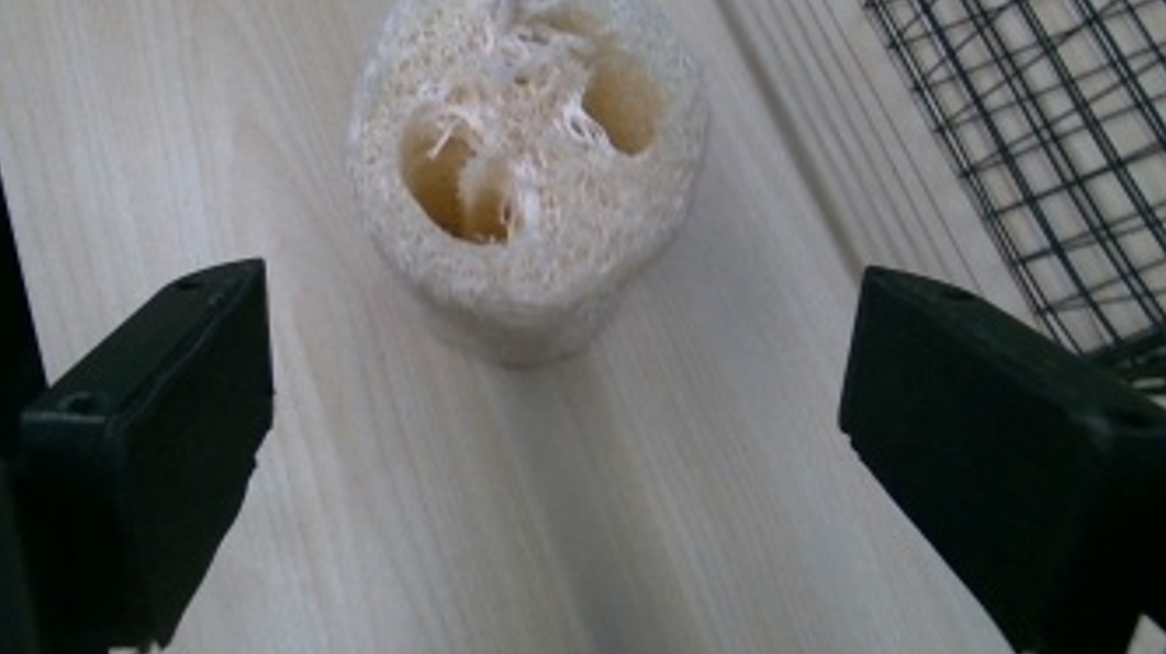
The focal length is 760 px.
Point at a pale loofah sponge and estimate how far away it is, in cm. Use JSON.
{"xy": [526, 131], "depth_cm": 12.7}
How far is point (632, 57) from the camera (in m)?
0.125
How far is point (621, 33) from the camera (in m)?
0.125
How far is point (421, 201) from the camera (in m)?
0.128
